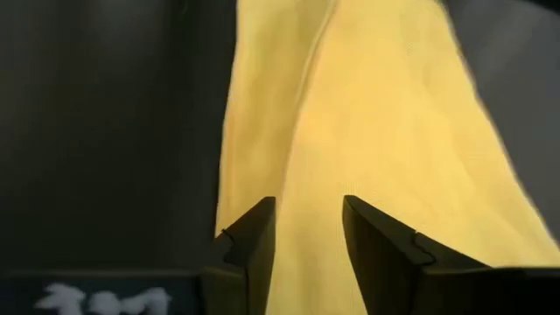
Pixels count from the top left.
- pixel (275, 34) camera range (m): 0.21
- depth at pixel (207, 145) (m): 0.15
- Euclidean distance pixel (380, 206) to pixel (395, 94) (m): 0.10
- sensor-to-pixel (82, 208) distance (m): 0.12
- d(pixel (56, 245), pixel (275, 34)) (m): 0.18
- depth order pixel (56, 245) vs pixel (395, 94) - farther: pixel (395, 94)
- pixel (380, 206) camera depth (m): 0.16
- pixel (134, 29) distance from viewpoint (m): 0.18
